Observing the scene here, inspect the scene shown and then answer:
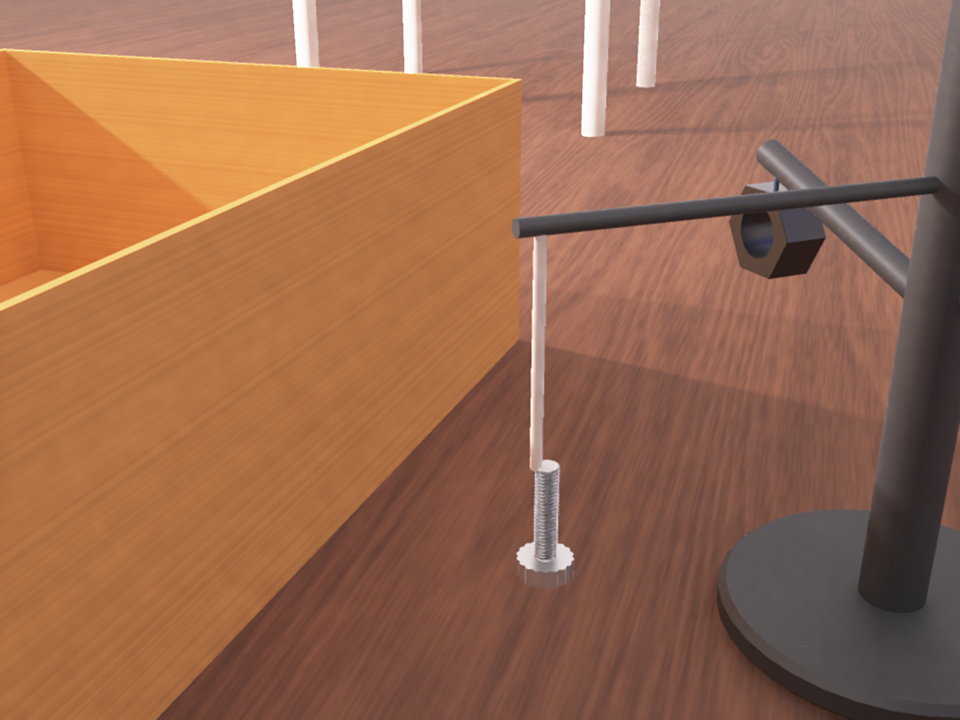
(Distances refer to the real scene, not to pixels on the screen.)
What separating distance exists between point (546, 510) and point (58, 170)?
1.965 ft

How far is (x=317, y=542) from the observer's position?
493 mm

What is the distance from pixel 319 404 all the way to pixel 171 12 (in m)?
2.511

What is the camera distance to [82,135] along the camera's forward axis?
79.1 cm

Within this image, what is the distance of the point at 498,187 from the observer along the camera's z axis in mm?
648

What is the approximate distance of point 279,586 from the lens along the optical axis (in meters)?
0.466

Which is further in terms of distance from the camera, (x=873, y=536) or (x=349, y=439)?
(x=349, y=439)

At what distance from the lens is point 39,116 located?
0.800 meters

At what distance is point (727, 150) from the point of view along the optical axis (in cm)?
125.3

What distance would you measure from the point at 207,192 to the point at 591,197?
422 mm

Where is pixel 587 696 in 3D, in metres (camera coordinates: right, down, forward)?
(0.040, 0.125, 0.404)

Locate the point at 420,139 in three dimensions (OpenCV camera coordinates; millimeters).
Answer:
(-29, -108, 535)

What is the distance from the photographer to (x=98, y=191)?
80.5 centimetres

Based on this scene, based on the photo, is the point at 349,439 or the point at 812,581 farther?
the point at 349,439

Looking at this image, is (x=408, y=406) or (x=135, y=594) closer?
(x=135, y=594)

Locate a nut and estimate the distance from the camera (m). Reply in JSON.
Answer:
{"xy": [789, 238], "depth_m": 0.470}

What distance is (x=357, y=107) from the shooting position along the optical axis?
2.302 ft

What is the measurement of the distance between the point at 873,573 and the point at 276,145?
48.1cm
